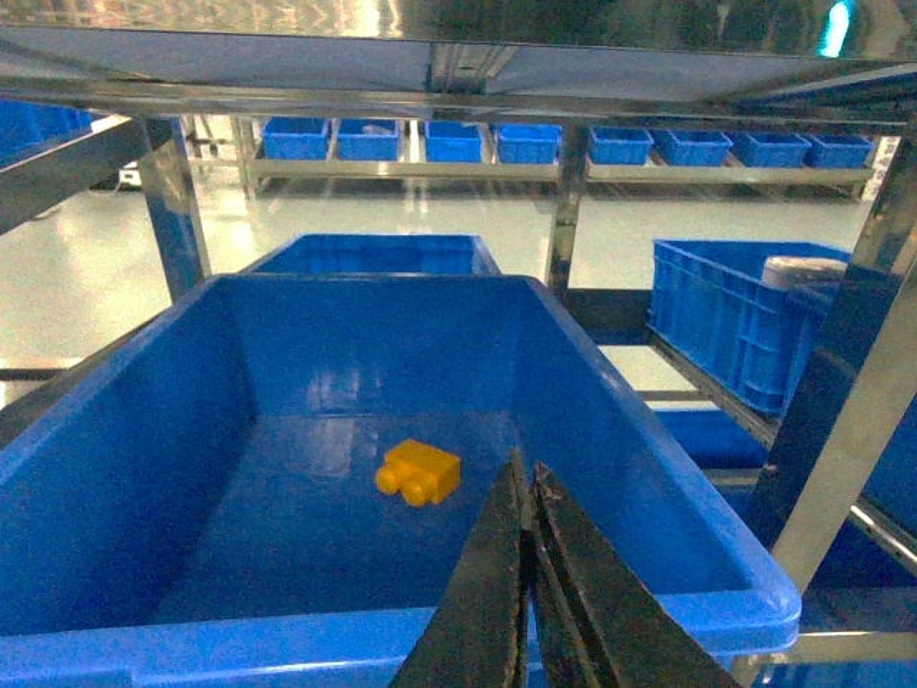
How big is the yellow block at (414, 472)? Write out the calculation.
Real size ≈ 6.8 cm
Edges: (386, 462), (454, 488)
Size in pixels = √((454 - 386)² + (488 - 462)²) = 73 px
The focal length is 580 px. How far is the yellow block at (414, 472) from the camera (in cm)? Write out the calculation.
Distance from the camera = focal length · real size / size in pixels = 580 · 6.8 / 73 = 54.0 cm
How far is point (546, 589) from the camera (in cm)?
8.2
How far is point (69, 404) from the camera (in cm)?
33.8
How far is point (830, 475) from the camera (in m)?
0.327
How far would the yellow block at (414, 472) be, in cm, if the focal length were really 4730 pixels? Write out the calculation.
Distance from the camera = focal length · real size / size in pixels = 4730 · 6.8 / 73 = 440.6 cm
